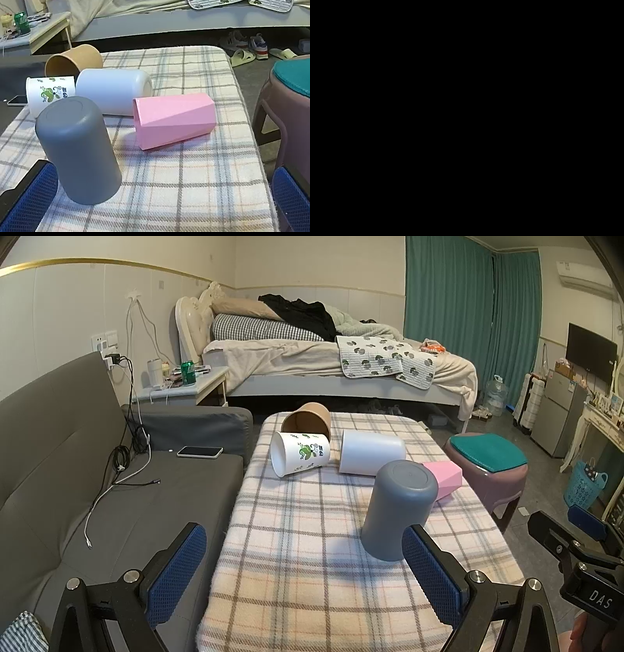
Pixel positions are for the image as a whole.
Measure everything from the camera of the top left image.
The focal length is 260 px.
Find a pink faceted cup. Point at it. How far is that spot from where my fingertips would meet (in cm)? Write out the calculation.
Where the fingertips would meet: pixel (168, 160), depth: about 12.9 cm
Pink faceted cup: pixel (175, 120), depth: about 29.8 cm
Ahead = object depth - fingertip depth = 29.8 - 12.9 = 16.9 cm
Right of the fingertips: about 1.0 cm
Down from the fingertips: about -0.1 cm
Straight-line distance = sqrt(ahead^2 + right^2 + down^2) = sqrt(16.9^2 + 1.0^2 + (-0.1)^2) = 16.9 cm
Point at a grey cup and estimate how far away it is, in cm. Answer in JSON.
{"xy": [79, 151], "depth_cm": 22.1}
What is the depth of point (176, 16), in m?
1.472
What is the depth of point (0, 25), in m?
1.141
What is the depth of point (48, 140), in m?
0.215
